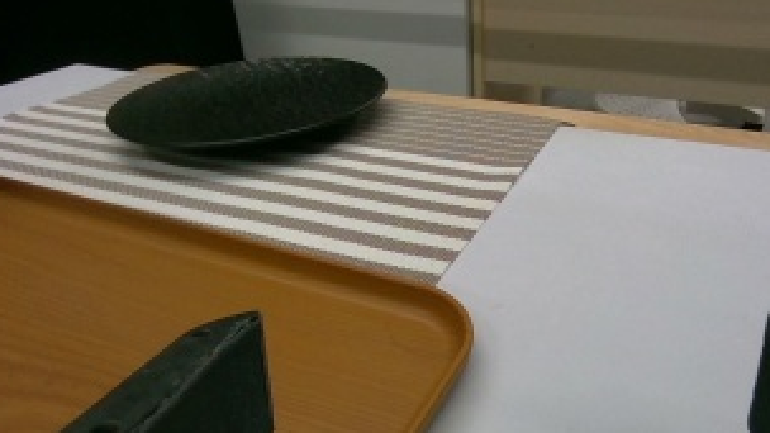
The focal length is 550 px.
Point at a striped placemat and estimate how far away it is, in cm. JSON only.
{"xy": [378, 196], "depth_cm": 32.9}
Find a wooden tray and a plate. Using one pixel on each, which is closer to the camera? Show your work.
Wooden tray: pixel (74, 279), depth ≈ 26.4 cm
Plate: pixel (236, 102), depth ≈ 45.1 cm
Depths: 26.4 < 45.1
Closer to the camera: wooden tray
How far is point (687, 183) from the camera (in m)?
0.332
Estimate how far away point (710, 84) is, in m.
1.284
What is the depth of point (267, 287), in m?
0.255
